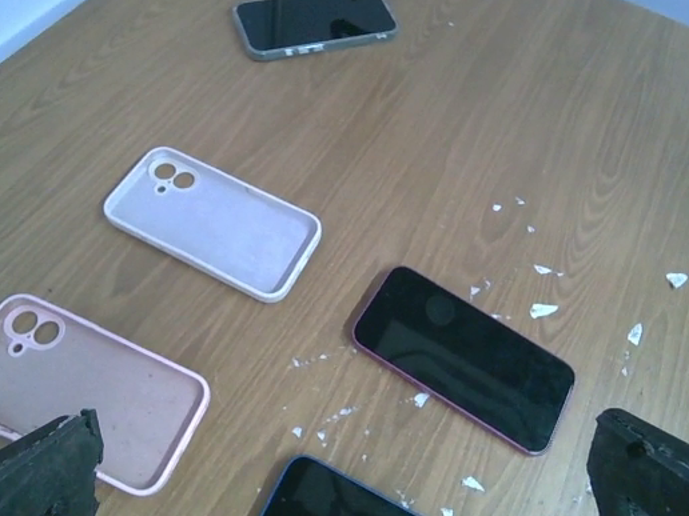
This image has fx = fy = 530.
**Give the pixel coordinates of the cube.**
I don't see the cube anywhere in the frame.

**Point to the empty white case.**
(211,223)

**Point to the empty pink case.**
(74,392)

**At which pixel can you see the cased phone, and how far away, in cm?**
(311,22), 49.5 cm

